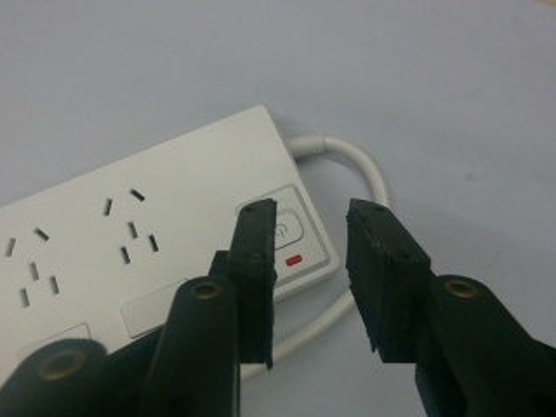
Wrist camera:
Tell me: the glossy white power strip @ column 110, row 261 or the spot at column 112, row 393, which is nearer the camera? The spot at column 112, row 393 is closer.
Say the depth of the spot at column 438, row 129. About 19.4 cm.
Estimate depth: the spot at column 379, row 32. The camera is 20.9 cm from the spot at column 379, row 32.
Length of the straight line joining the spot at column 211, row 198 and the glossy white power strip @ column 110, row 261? approx 4.9 cm
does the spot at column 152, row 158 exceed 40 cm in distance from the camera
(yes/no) no
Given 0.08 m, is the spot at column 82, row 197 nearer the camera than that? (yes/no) no
